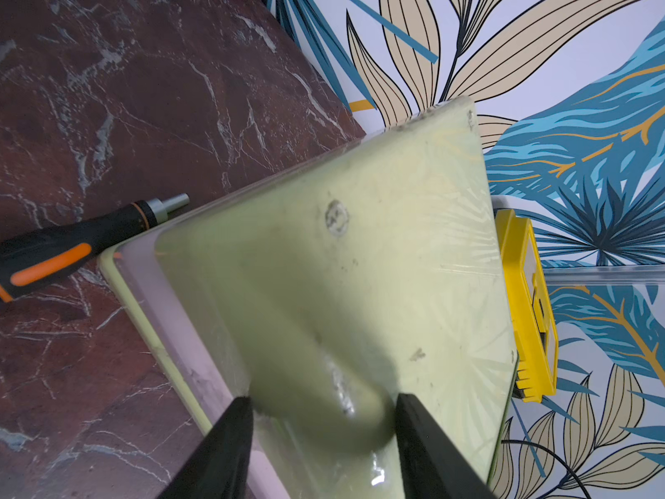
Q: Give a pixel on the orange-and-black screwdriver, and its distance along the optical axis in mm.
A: (x=32, y=268), 167 mm
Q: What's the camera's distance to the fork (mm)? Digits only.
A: No fork in view.
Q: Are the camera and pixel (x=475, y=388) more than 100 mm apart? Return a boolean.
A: True
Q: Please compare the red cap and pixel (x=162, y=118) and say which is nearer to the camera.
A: No red cap visible.
